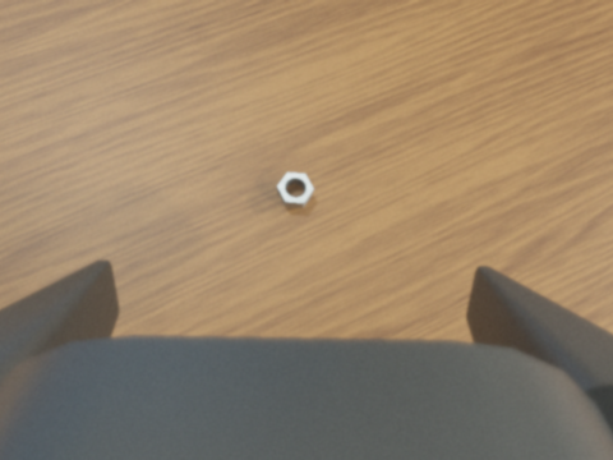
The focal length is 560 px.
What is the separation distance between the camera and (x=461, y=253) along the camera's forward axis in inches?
6.88

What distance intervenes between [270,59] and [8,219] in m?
0.099

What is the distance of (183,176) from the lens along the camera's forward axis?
175 millimetres

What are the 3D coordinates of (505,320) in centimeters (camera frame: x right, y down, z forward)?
(3.5, 1.6, 10.0)

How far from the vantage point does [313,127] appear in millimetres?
185

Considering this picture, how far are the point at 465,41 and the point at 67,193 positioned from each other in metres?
0.146

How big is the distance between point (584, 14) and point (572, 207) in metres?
0.080

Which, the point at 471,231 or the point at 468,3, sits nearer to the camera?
the point at 471,231

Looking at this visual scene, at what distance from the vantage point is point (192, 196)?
17.3cm

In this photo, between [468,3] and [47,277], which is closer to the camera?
[47,277]

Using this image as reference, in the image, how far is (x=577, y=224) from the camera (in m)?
0.182

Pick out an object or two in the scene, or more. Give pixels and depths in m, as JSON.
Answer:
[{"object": "nut", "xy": [300, 182], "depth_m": 0.175}]

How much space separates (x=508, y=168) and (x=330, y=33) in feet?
0.254

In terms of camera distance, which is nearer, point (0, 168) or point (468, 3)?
point (0, 168)

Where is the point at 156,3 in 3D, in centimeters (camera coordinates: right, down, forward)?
(-5.3, -8.0, 19.6)

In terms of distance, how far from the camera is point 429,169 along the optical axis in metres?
0.184

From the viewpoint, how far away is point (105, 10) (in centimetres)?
19.3

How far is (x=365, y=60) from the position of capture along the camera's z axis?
7.70 inches
